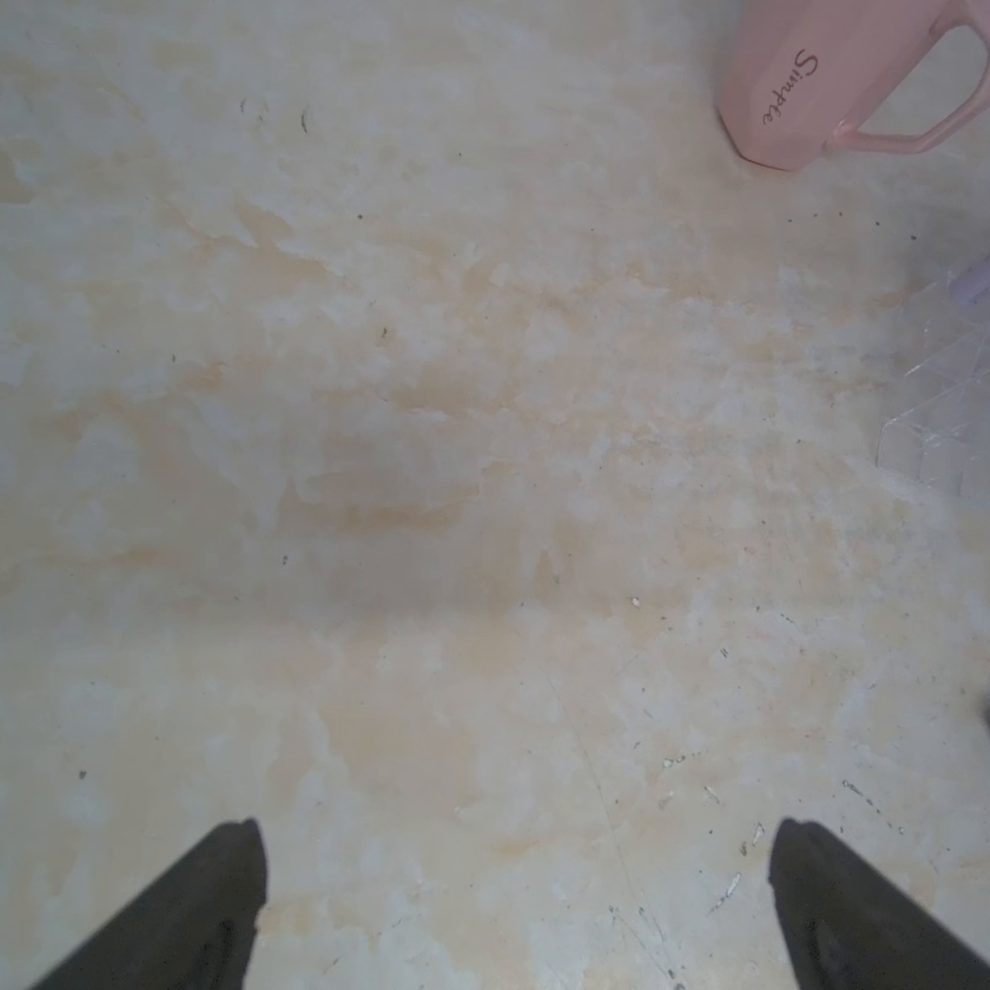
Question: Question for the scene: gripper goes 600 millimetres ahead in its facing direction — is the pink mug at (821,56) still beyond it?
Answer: no

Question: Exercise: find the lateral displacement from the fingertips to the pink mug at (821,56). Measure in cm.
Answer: right by 13.8 centimetres

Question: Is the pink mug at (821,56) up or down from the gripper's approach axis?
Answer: up

